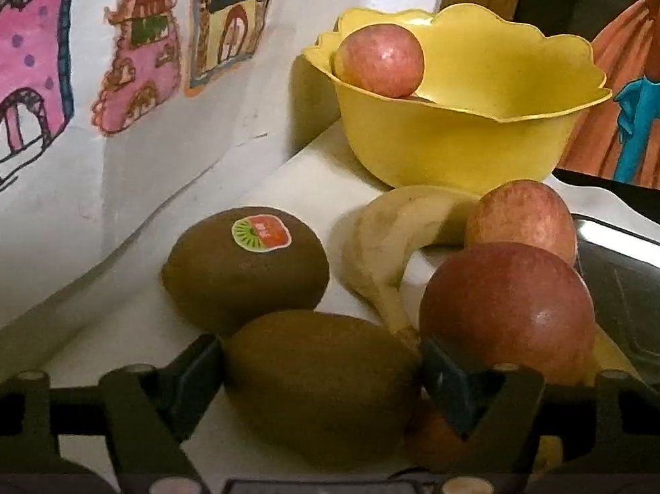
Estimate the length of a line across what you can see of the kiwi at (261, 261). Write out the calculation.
Real size ≈ 6.1 cm
Edge pixels: (167, 291), (321, 243)
Size in pixels = √((321 − 167)² + (291 − 243)²) = 161 px
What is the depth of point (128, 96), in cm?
15.1
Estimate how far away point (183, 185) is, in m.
0.224
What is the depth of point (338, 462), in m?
0.139
